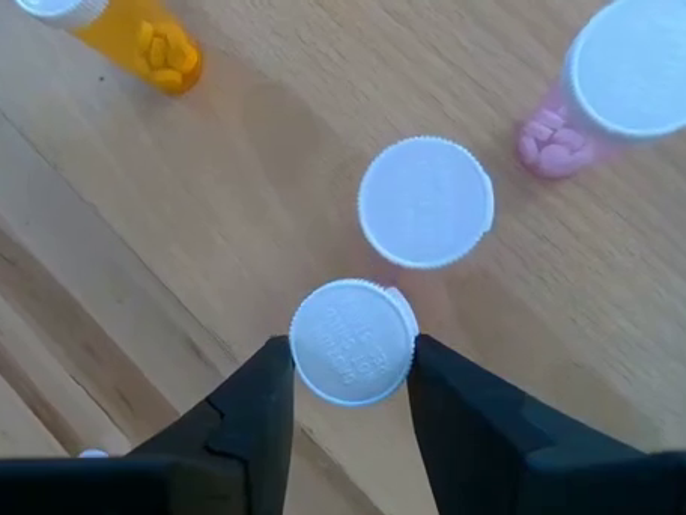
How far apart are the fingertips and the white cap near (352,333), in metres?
0.015 metres
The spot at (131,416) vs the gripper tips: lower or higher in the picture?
lower
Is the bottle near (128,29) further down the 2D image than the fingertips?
no
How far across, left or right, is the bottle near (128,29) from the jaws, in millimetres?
60 millimetres to the left
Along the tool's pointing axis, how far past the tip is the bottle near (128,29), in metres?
0.050 metres
